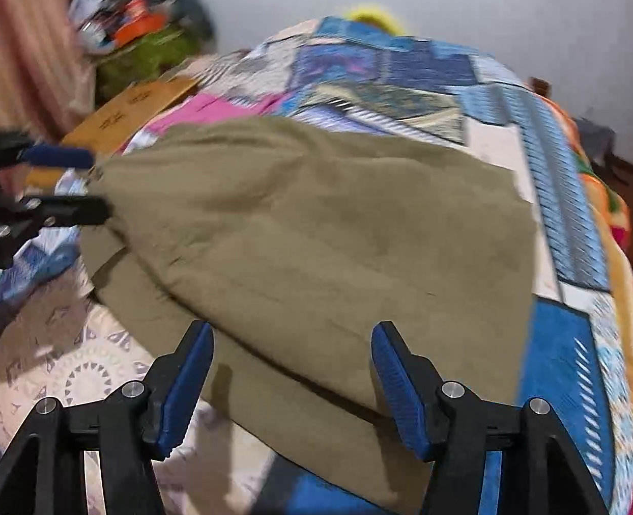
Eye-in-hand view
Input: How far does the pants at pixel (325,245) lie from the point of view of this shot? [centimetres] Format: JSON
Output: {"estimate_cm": 18.0}
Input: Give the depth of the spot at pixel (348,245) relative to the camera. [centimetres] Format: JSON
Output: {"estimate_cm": 18.4}
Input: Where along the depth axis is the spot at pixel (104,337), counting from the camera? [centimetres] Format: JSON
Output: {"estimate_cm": 13.5}
